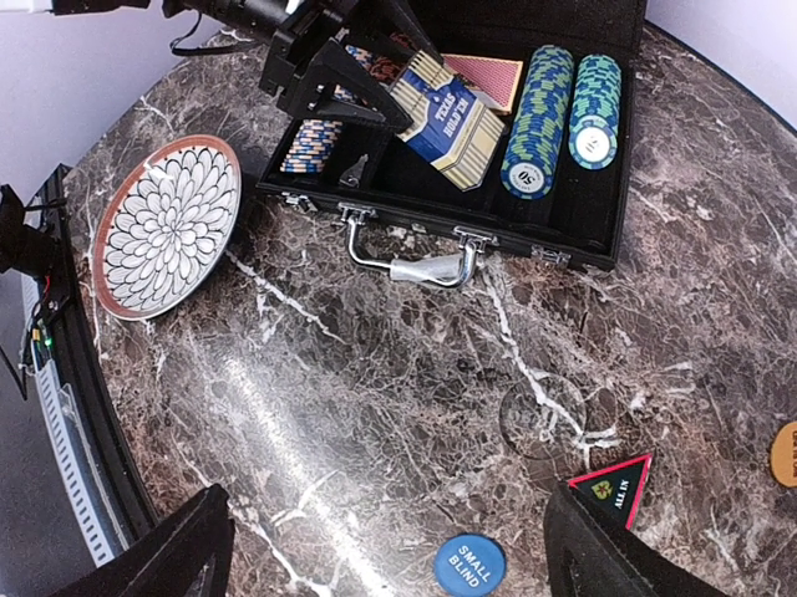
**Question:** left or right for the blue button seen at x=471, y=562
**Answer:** For the blue button seen at x=471, y=562, it's right.

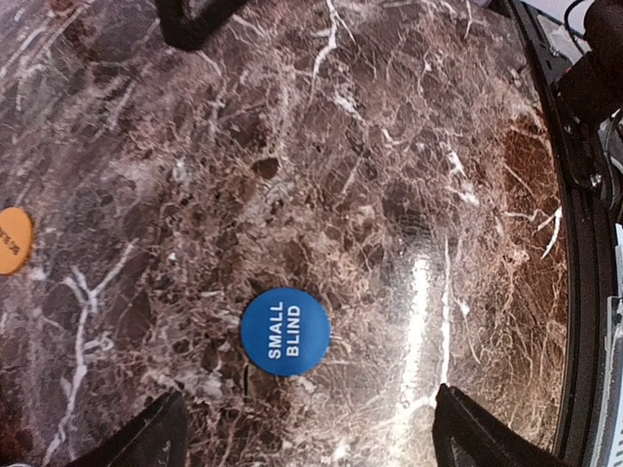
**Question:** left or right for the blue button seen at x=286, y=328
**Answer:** For the blue button seen at x=286, y=328, it's left.

